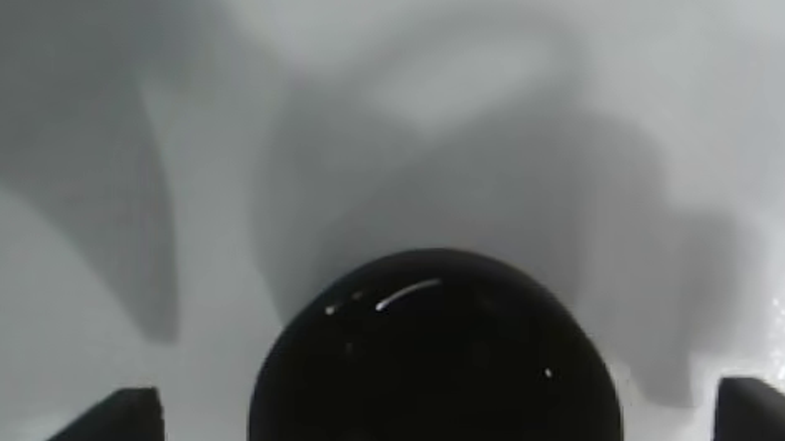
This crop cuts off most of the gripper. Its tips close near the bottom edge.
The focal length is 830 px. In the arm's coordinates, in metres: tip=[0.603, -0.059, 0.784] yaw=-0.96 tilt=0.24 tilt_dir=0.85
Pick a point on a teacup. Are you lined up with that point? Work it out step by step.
Teacup: pixel (434, 421)
Where the gripper would land: (424, 360)
Gap right in the image ≈ 0.002 m
Gap up in the image ≈ -0.011 m
Image right, in the arm's axes = (cos(yaw), sin(yaw)) = (cos(-0.96), sin(-0.96)) = (0.574, -0.819)
Image up, in the arm's axes = (-sin(yaw), cos(yaw)) = (0.819, 0.574)
Move = gap right · image right + gap up · image up = 0.002 · (0.574, -0.819) + (-0.011) · (0.819, 0.574) = (-0.008, -0.008) m
Goal = tip + move = (0.603, -0.059) + (-0.008, -0.008) = (0.595, -0.067) m
Distance to move = √((-0.008)² + (-0.008)²) = 0.011 m
Lined up (within 0.02 m)? 0.011 < 0.02, so yes
